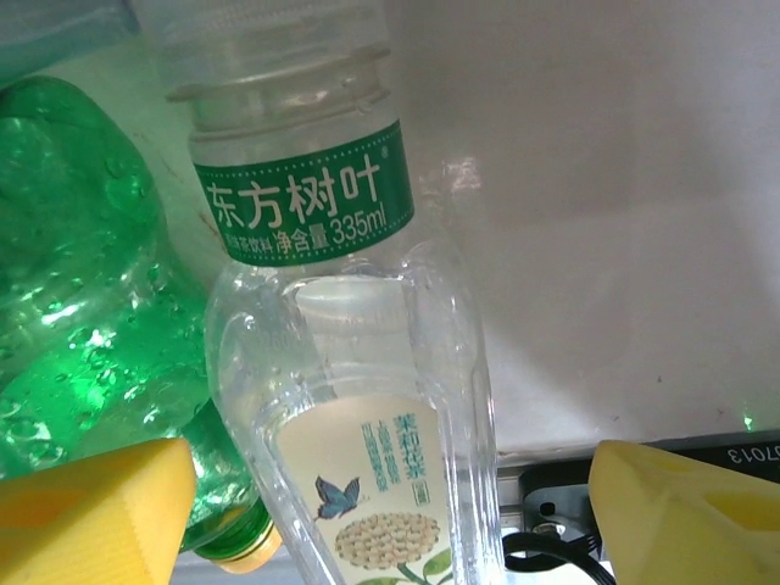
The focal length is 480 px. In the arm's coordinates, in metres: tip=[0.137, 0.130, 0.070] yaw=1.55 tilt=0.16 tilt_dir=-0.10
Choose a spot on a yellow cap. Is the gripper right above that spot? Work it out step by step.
Yellow cap: at (258, 555)
Spot straight below the gripper: (394, 458)
Offset right in the picture ~ -0.046 m
Offset up in the picture ~ -0.088 m
Picture right, in the arm's axes = (cos(yaw), sin(yaw)) = (cos(1.55), sin(1.55)) = (0.021, 1.000)
Picture up, in the arm's axes = (-sin(yaw), cos(yaw)) = (-1.000, 0.021)
Move = offset right * picture right + offset up * picture up = -0.046 * (0.021, 1.000) + (-0.088) * (-1.000, 0.021) = (0.087, -0.048) m
Goal = tip + move = (0.137, 0.130) + (0.087, -0.048) = (0.224, 0.082) m
Length of the move = sqrt(0.087**2 + (-0.048)**2) = 0.099 m
Lined up (within 0.02 m)? 0.099 >= 0.02, so no
